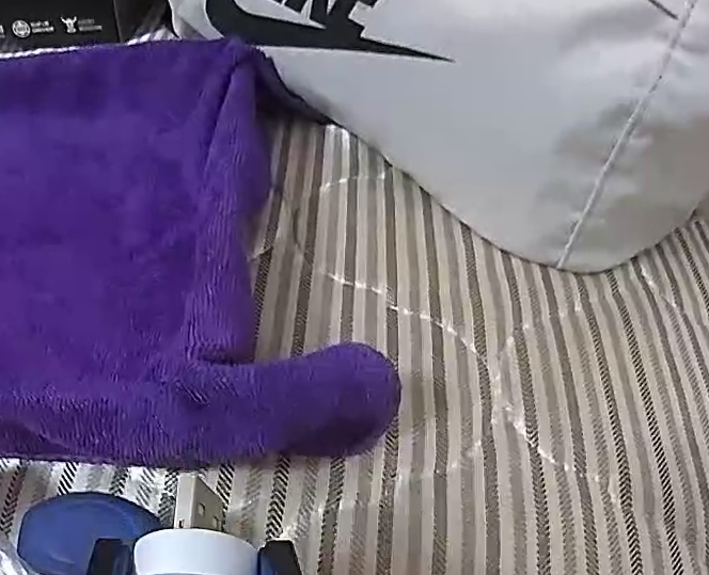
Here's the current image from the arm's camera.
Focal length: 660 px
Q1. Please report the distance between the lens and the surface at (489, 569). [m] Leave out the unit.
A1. 0.171

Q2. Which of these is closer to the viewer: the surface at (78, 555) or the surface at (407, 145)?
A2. surface at (78, 555)

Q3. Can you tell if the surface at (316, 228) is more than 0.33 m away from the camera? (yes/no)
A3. No

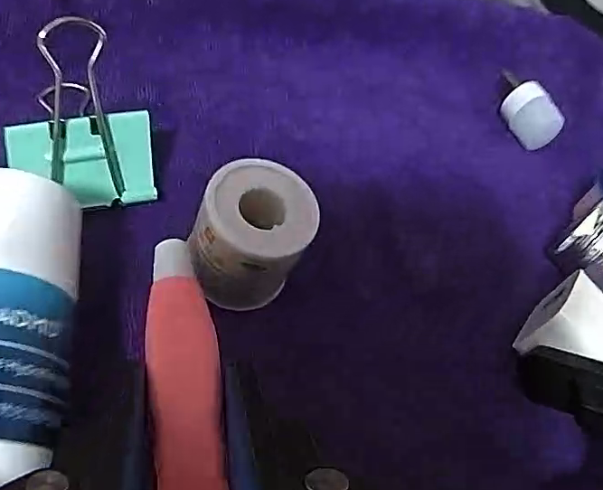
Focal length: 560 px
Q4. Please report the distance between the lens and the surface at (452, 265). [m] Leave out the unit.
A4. 0.184

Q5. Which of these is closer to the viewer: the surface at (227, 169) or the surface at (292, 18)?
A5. surface at (227, 169)

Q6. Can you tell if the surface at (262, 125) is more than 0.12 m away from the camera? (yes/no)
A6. Yes

